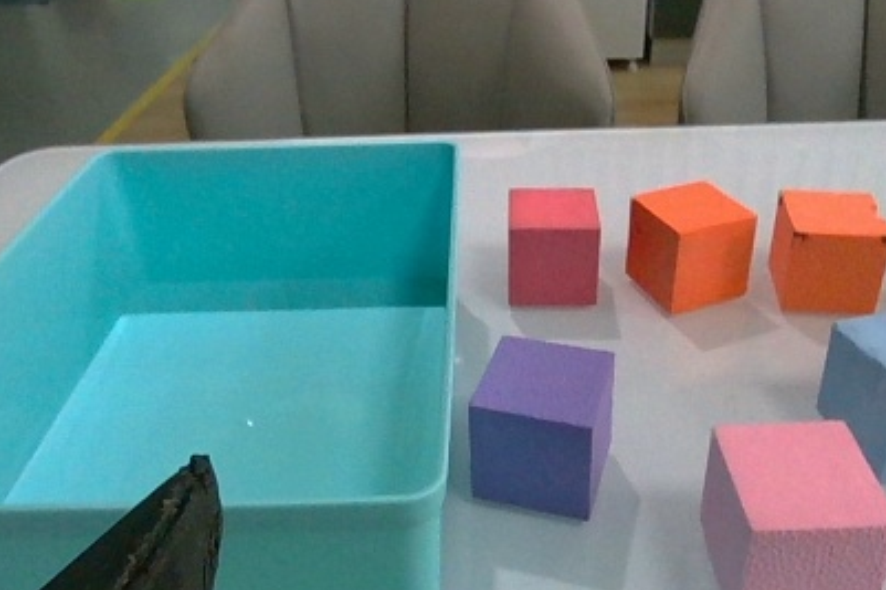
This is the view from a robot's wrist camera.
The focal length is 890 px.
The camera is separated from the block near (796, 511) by 34.5 cm.
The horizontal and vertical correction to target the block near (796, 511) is 11.8 cm to the right and 18.7 cm down.
